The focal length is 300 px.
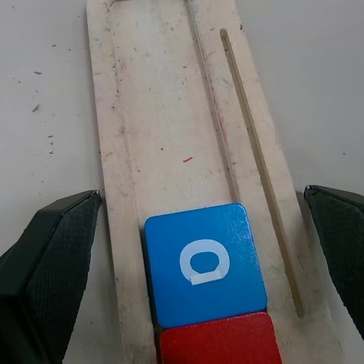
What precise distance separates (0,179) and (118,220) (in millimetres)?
47

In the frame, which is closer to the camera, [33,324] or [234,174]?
[33,324]

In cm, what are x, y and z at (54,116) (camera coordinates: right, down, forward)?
(-4.8, -2.5, 11.2)

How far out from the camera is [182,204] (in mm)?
102

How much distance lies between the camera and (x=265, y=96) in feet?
0.395

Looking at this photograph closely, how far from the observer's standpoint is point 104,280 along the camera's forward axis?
9.8 cm

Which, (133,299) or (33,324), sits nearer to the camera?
(33,324)

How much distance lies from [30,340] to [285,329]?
0.226 ft

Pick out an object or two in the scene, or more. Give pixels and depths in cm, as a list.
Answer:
- wooden tray (161, 114): 11.0 cm
- red letter block (220, 342): 8.0 cm

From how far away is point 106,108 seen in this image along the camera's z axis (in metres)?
0.108

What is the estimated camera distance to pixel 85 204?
3.49 inches

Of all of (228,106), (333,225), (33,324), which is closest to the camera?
(33,324)

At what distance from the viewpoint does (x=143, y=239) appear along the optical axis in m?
0.095

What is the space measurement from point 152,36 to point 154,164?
56 millimetres

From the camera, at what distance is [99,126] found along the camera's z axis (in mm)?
105

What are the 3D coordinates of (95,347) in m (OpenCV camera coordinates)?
(-0.027, 0.051, 0.091)

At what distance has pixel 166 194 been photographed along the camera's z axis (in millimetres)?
102

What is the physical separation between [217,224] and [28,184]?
67 mm
